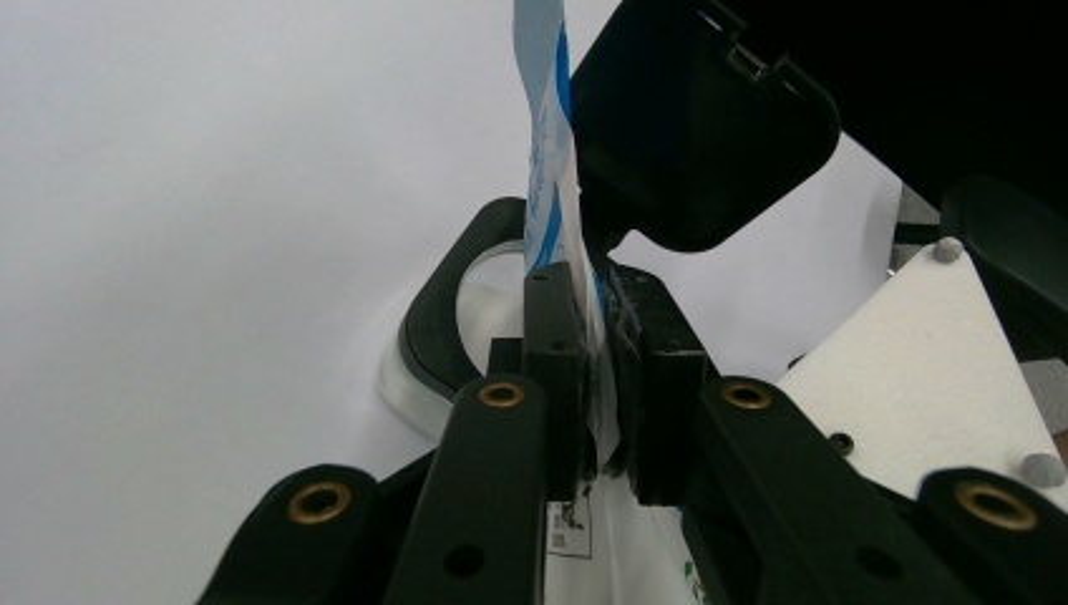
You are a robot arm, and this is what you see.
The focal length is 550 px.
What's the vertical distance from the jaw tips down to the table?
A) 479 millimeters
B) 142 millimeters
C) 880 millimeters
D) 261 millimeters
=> B
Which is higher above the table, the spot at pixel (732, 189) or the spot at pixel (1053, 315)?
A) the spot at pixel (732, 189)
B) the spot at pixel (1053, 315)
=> A
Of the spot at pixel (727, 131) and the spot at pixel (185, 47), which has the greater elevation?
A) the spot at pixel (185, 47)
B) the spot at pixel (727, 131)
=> B
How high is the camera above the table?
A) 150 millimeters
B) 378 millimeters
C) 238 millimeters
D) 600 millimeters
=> C
